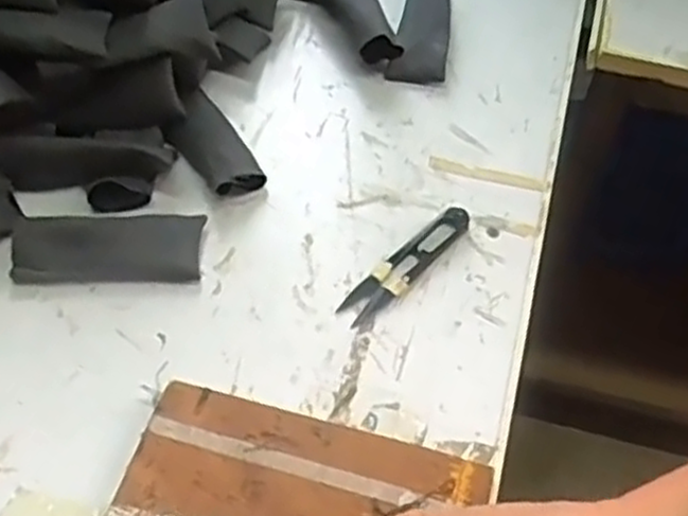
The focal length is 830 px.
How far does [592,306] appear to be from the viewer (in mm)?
1052

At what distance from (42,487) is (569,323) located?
2.547 ft

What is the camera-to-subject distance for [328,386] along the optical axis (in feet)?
1.50

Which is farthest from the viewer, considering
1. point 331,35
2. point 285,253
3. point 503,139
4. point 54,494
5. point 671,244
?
point 671,244

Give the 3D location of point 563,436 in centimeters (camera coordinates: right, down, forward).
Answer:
(32.7, 26.6, 121.9)

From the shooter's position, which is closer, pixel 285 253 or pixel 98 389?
pixel 98 389

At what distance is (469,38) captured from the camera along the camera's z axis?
59.9 cm

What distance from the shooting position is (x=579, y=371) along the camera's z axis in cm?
108.8

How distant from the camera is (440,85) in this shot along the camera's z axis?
0.58 metres

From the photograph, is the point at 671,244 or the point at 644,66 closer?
the point at 644,66

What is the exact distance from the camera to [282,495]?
413 mm

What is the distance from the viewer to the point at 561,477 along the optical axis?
124.2 centimetres

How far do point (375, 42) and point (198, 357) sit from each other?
246 millimetres

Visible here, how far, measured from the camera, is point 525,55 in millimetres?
596

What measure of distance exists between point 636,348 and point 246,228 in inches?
28.47

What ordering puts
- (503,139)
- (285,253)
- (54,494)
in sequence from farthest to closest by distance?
(503,139), (285,253), (54,494)

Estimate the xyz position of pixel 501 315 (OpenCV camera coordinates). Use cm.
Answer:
(9.3, 3.3, 48.0)

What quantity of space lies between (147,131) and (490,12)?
26.8 cm

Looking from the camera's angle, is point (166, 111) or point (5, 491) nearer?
point (5, 491)

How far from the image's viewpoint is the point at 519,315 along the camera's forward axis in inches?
18.89

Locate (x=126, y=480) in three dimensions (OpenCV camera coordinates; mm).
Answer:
(-107, 110, 417)

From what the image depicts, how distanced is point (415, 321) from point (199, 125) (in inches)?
7.50

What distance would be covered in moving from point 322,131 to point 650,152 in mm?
481
